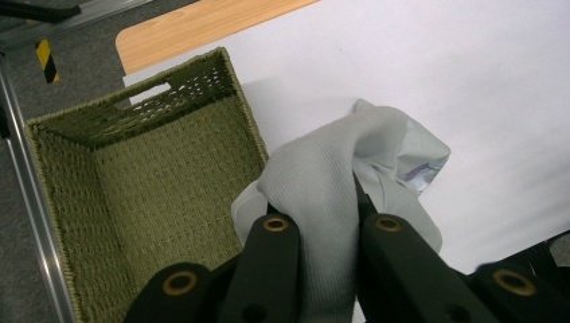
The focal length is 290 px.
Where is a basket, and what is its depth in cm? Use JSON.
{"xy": [147, 164], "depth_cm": 45.2}
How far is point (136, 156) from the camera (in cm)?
45.4
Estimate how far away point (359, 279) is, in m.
0.078
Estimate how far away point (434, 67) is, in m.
0.480
